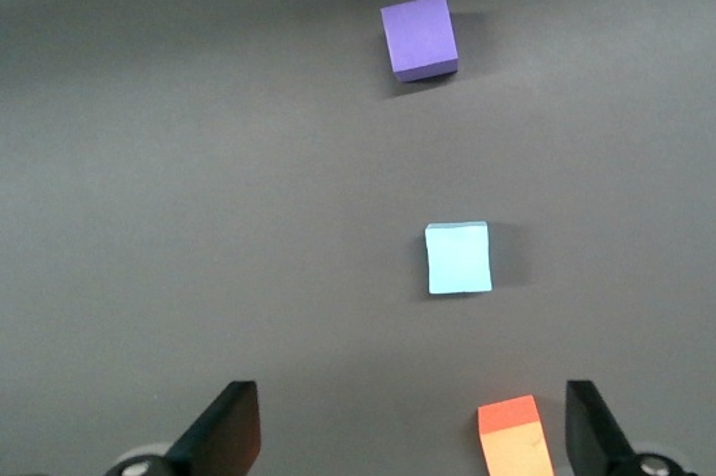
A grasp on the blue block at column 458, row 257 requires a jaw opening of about 5.9 cm.
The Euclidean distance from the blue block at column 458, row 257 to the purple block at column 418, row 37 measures 20.9 cm.
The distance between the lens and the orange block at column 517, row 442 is 50.7 cm.
